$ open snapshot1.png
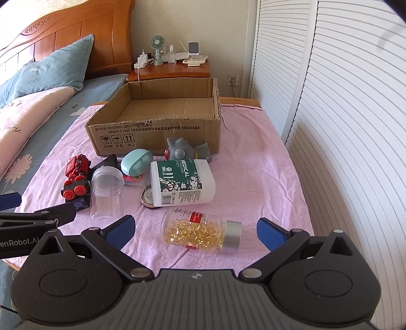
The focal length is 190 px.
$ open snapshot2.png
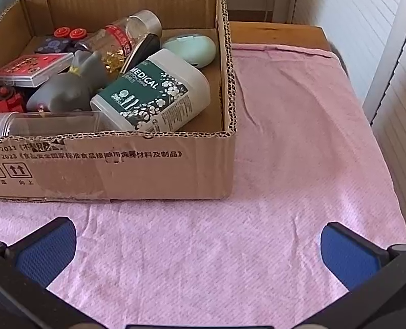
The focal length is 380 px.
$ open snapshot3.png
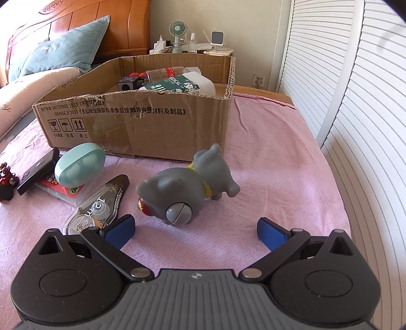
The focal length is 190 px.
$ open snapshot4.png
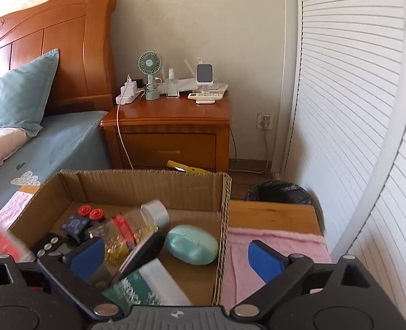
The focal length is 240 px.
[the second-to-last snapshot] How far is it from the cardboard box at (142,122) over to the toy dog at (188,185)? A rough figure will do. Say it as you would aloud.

Four inches.

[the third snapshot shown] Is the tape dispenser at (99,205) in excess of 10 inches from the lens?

No.

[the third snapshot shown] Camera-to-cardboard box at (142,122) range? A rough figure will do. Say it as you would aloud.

Seven inches.

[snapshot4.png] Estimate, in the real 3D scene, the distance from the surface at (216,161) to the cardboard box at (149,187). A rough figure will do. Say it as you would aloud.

Twenty-four inches.

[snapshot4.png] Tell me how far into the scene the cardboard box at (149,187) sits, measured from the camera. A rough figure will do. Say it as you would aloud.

Twelve inches.

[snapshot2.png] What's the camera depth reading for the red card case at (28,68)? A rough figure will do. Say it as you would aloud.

Thirteen inches.

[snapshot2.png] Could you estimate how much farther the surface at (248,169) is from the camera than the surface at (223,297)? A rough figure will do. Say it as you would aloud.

Three inches.

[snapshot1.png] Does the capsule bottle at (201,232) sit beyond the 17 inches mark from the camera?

No.

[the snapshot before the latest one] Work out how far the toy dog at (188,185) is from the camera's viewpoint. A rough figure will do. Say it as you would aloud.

Four inches.

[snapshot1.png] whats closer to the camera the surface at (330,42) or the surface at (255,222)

The surface at (255,222).

